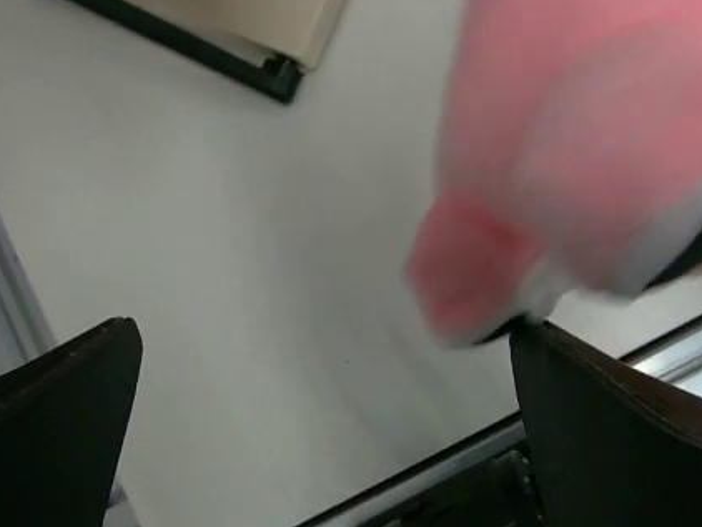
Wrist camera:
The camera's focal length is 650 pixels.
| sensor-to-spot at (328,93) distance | 16.0 inches |
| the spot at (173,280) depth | 16.9 inches |
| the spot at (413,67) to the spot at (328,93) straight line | 2.2 inches |
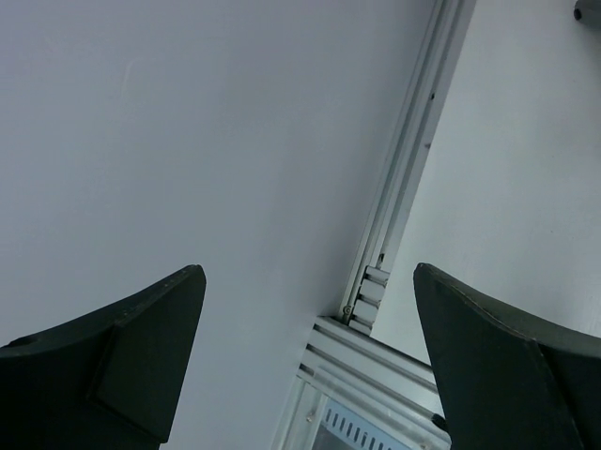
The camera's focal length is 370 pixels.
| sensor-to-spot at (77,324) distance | 3.4 inches |
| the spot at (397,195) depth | 20.1 inches |
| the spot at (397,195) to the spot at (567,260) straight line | 8.4 inches |
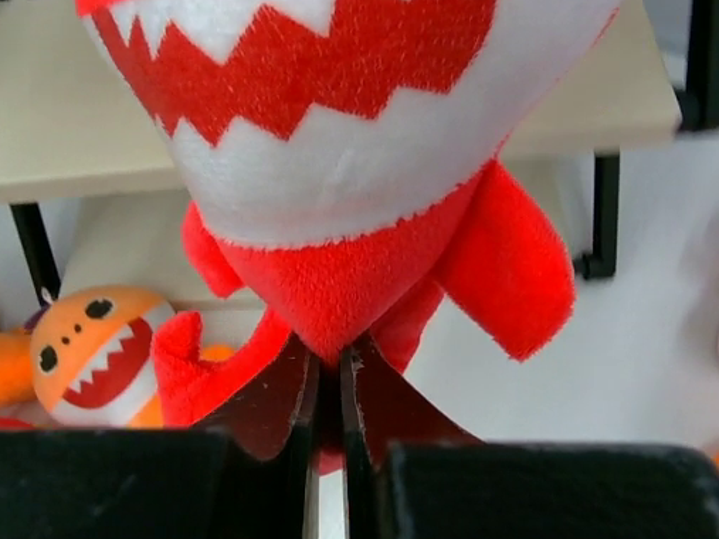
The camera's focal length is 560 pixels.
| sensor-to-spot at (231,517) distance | 1.3 inches |
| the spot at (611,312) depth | 18.2 inches |
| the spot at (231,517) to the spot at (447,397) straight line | 17.2 inches |
